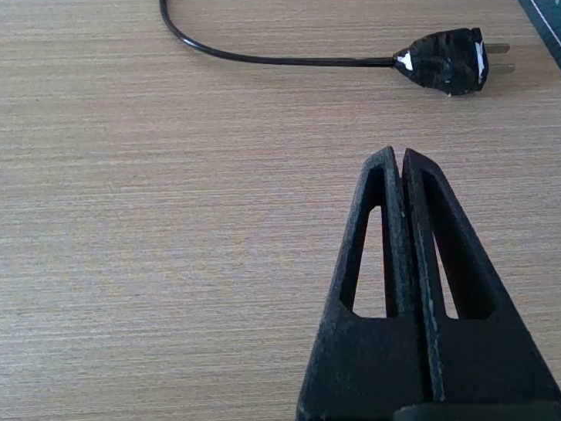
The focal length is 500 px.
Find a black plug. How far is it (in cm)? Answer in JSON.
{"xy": [443, 62], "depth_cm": 25.5}
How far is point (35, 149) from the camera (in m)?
0.243
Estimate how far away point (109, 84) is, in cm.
26.0
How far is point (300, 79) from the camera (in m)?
0.269
